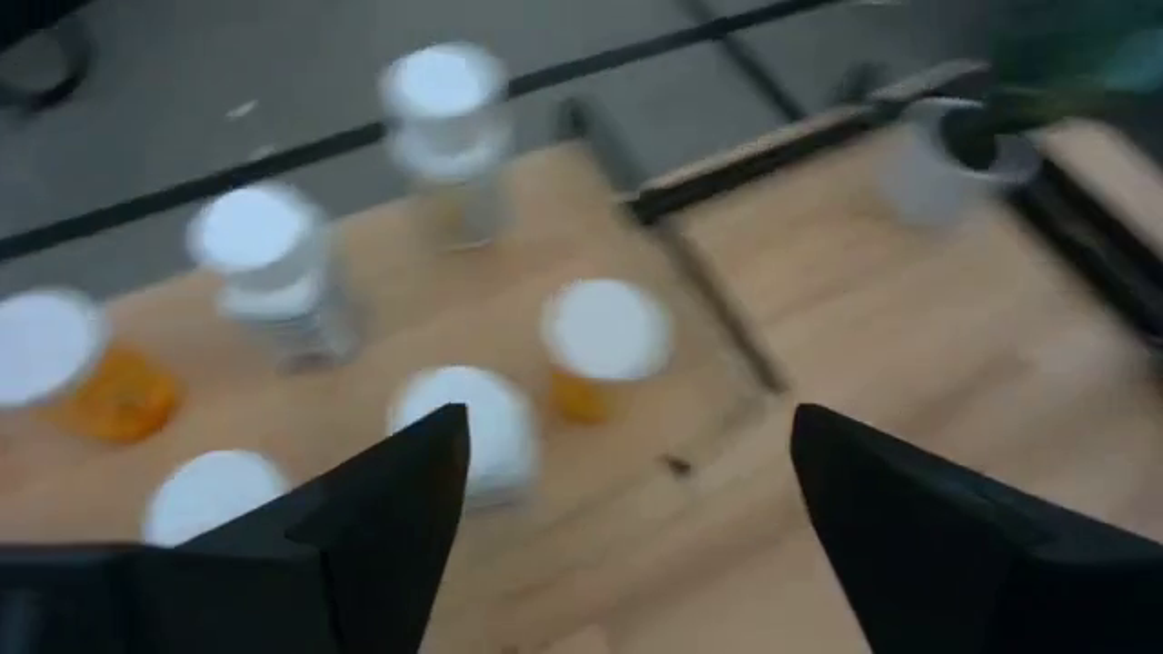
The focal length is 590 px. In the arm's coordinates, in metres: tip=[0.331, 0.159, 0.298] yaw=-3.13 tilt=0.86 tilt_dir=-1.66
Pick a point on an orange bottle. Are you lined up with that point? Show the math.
Orange bottle: at (79, 378)
Spot straight below the gripper: (546, 593)
Gap right in the image ≈ -0.181 m
Gap up in the image ≈ 0.050 m
Image right, in the arm's axes = (cos(yaw), sin(yaw)) = (cos(-3.13), sin(-3.13)) = (-1.000, -0.012)
Image up, in the arm's axes = (-sin(yaw), cos(yaw)) = (0.012, -1.000)
Move = gap right * image right + gap up * image up = -0.181 * (-1.000, -0.012) + 0.050 * (0.012, -1.000) = (0.182, -0.048) m
Target = tip + move = (0.331, 0.159) + (0.182, -0.048) = (0.513, 0.111) m
Length of the move = sqrt(0.182^2 + (-0.048)^2) = 0.188 m
Lined up (within 0.02 m)? 0.188 >= 0.02, so no
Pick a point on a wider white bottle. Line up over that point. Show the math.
Wider white bottle: at (442, 84)
Spot straight below the gripper: (546, 593)
Gap right in the image ≈ -0.064 m
Gap up in the image ≈ 0.177 m
Image right, in the arm's axes = (cos(yaw), sin(yaw)) = (cos(-3.13), sin(-3.13)) = (-1.000, -0.012)
Image up, in the arm's axes = (-sin(yaw), cos(yaw)) = (0.012, -1.000)
Move = gap right * image right + gap up * image up = -0.064 * (-1.000, -0.012) + 0.177 * (0.012, -1.000) = (0.066, -0.176) m
Target = tip + move = (0.331, 0.159) + (0.066, -0.176) = (0.397, -0.017) m
Length of the move = sqrt(0.066^2 + (-0.176)^2) = 0.188 m
Already lined up (within 0.02 m)? 0.188 >= 0.02, so no
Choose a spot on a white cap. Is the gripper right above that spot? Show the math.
White cap: at (55, 327)
Spot straight below the gripper: (546, 593)
Gap right in the image ≈ -0.193 m
Gap up in the image ≈ 0.067 m
Image right, in the arm's axes = (cos(yaw), sin(yaw)) = (cos(-3.13), sin(-3.13)) = (-1.000, -0.012)
Image up, in the arm's axes = (-sin(yaw), cos(yaw)) = (0.012, -1.000)
Move = gap right * image right + gap up * image up = -0.193 * (-1.000, -0.012) + 0.067 * (0.012, -1.000) = (0.194, -0.065) m
Target = tip + move = (0.331, 0.159) + (0.194, -0.065) = (0.525, 0.094) m
Length of the move = sqrt(0.194^2 + (-0.065)^2) = 0.205 m
Lined up (within 0.02 m)? 0.205 >= 0.02, so no
